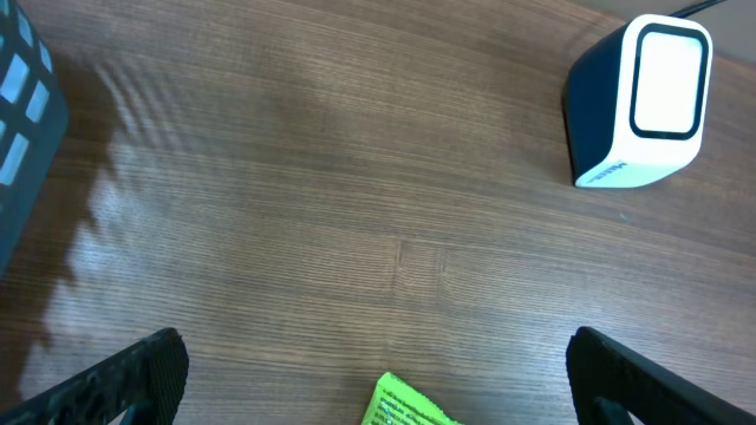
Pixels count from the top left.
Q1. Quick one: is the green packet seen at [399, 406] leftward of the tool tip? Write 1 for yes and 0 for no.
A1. 0

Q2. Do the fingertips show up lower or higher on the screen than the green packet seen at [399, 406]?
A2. higher

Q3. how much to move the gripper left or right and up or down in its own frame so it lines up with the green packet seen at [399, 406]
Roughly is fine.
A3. right 1 centimetre, then down 16 centimetres

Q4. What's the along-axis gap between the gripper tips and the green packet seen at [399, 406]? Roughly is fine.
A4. 10 centimetres

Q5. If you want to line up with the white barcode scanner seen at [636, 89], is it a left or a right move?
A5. right

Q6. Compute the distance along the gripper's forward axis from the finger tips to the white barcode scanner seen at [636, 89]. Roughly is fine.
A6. 23 centimetres

